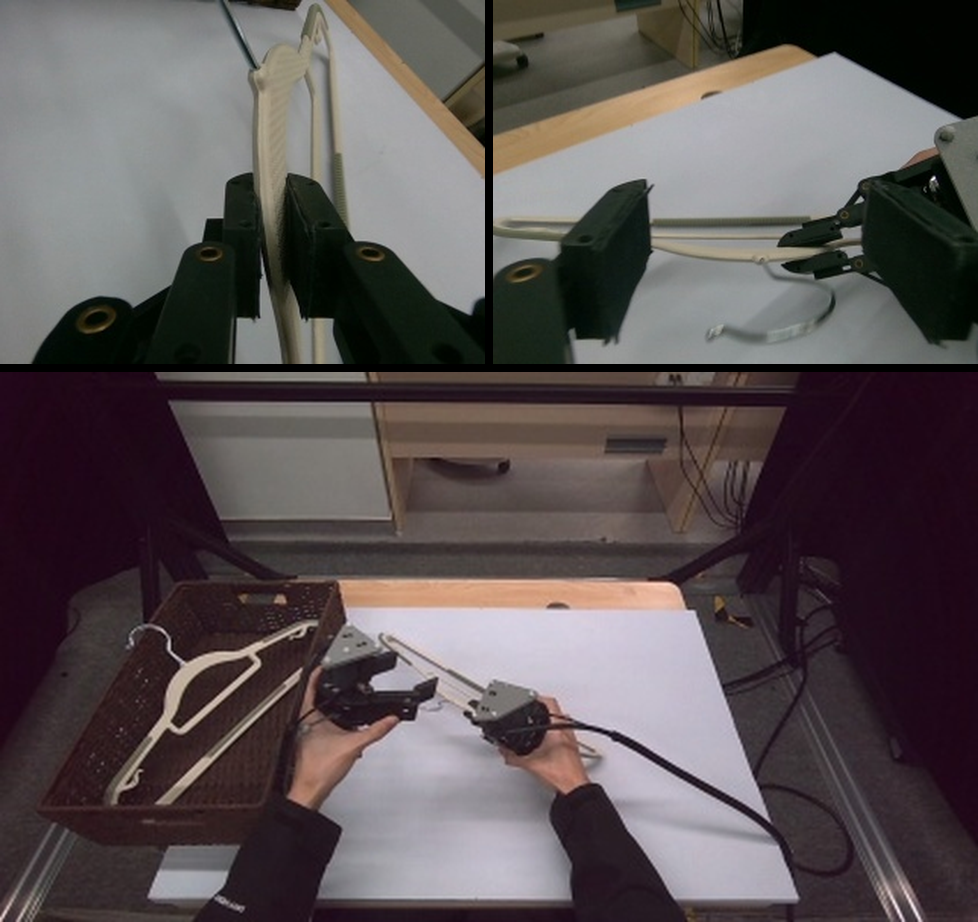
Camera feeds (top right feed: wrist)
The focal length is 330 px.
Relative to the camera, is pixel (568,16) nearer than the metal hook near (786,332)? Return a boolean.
false

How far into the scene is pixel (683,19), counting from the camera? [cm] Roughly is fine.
159

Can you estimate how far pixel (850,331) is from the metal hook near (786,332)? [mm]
50

